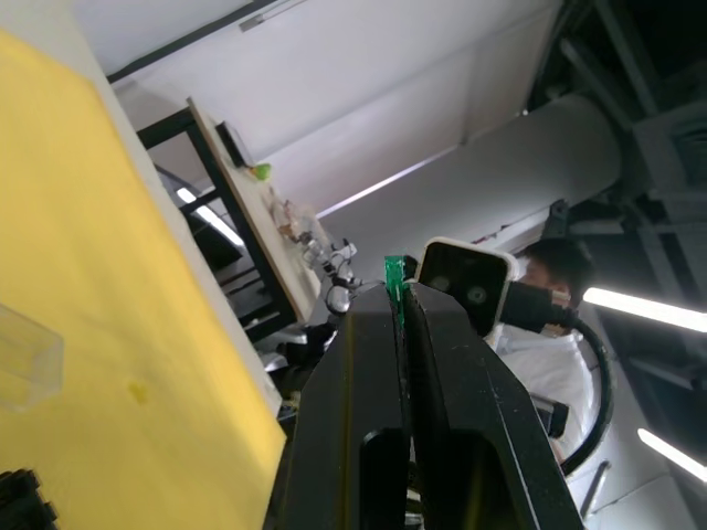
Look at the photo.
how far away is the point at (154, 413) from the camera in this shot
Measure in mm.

315 mm from the camera.

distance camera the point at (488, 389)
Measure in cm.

Estimated at 6.4 cm.

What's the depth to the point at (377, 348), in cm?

Maybe 7.0 cm.

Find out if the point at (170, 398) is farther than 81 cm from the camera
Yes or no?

no

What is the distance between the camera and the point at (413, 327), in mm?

It's about 82 mm away.

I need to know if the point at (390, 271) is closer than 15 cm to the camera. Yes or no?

yes

